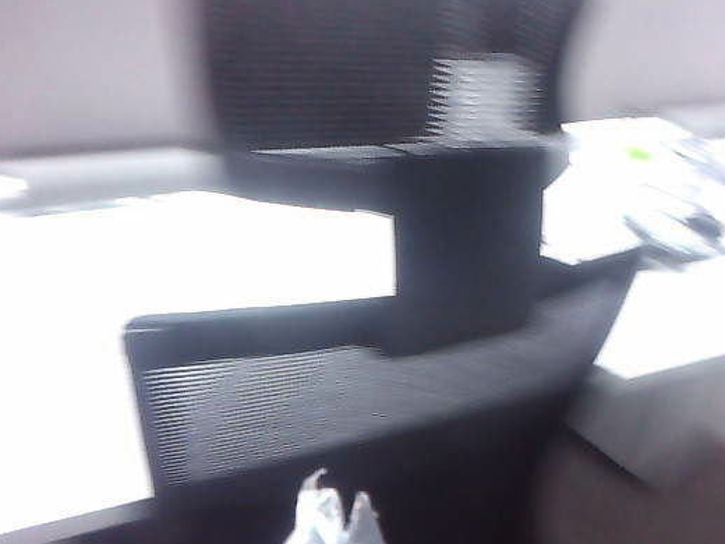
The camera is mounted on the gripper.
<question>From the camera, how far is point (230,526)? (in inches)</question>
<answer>approx. 22.3 in</answer>
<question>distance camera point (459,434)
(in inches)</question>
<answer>approx. 23.7 in</answer>
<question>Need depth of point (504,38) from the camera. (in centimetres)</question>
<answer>approx. 127.7 cm</answer>
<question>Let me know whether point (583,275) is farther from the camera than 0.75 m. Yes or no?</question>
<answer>no</answer>
